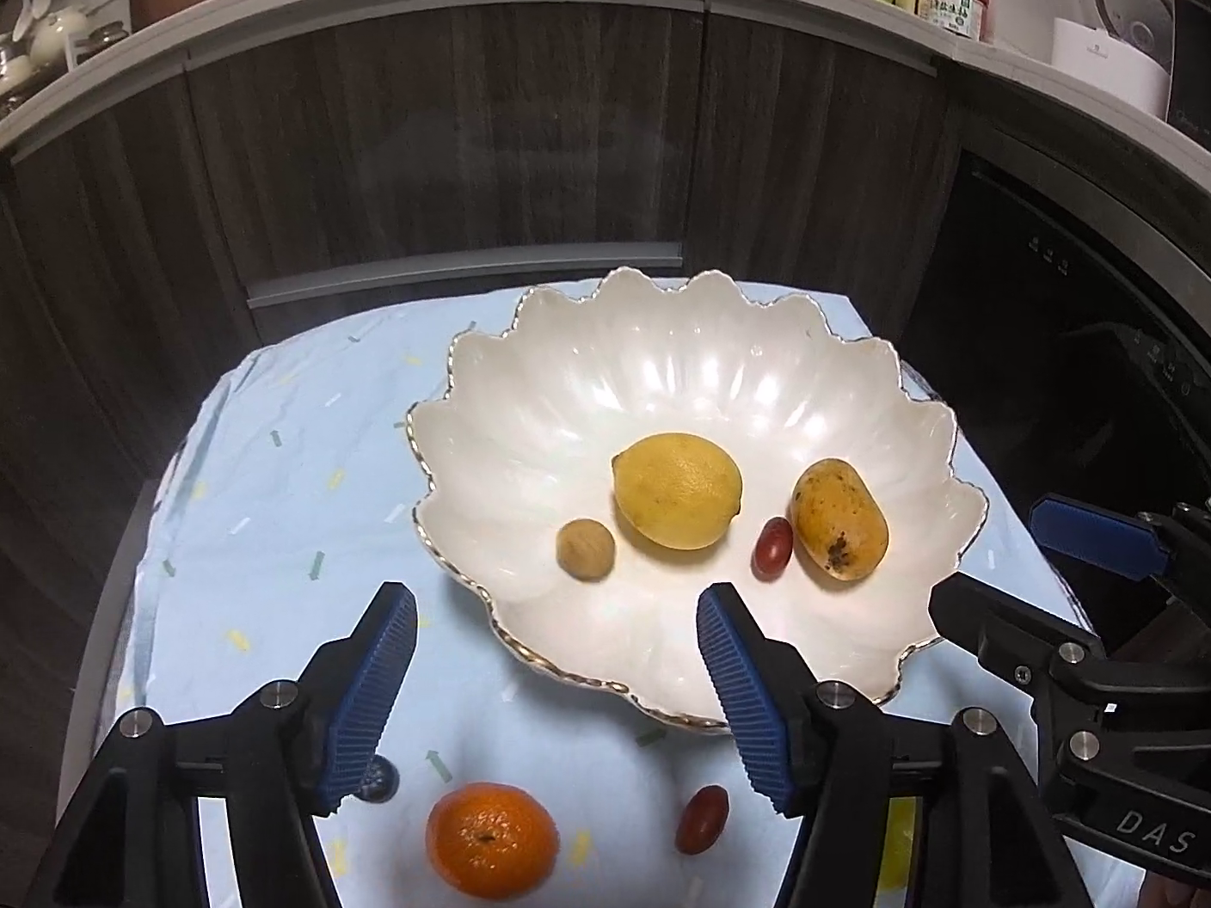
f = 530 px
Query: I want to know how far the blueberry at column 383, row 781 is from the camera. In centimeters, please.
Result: roughly 17.2cm
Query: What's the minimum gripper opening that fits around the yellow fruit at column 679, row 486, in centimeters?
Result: roughly 5.8cm
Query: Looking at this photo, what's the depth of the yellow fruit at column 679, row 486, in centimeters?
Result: roughly 22.4cm
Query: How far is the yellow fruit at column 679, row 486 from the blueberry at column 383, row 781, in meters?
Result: roughly 0.175m
